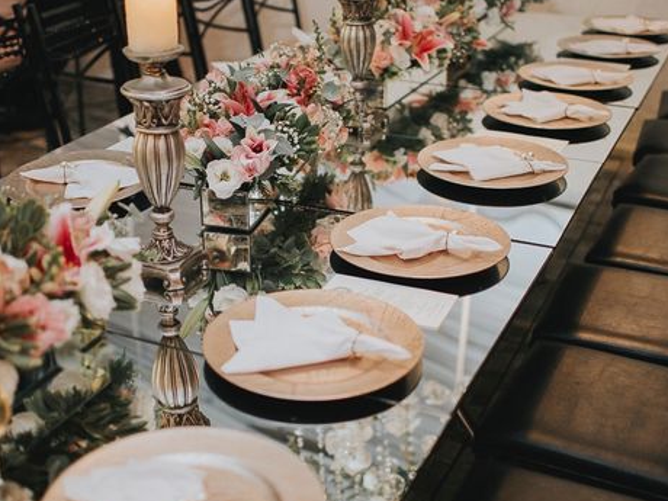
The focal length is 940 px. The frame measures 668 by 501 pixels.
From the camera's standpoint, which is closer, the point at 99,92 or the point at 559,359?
the point at 559,359

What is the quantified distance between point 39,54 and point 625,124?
1458 millimetres

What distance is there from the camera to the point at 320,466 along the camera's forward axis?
1054mm

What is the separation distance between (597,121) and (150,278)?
122 centimetres

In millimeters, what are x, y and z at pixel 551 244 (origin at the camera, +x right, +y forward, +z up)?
(371, 1628, 10)

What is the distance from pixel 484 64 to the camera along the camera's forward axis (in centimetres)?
282

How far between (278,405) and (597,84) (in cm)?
167

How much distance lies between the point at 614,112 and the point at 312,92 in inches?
38.7

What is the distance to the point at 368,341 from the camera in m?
1.18

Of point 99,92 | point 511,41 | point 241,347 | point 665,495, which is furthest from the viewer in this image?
point 99,92

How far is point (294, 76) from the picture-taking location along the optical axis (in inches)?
67.9

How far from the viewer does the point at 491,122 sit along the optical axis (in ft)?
7.41

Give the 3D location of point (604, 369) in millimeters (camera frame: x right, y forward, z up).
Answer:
(484, 1706, -213)

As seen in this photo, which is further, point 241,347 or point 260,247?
point 260,247

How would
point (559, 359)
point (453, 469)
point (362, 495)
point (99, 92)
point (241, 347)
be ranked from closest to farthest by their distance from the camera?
point (362, 495), point (241, 347), point (559, 359), point (453, 469), point (99, 92)

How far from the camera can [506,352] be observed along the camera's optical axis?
275 cm

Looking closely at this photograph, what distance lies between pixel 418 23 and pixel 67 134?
3.15ft

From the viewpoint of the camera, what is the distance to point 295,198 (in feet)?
5.94

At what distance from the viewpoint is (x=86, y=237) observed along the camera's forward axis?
113 cm

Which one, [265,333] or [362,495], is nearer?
[362,495]

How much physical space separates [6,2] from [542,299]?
2569mm

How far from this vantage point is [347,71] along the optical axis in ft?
7.20

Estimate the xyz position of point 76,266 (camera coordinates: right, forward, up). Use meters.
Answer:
(-0.30, 1.09, -0.02)
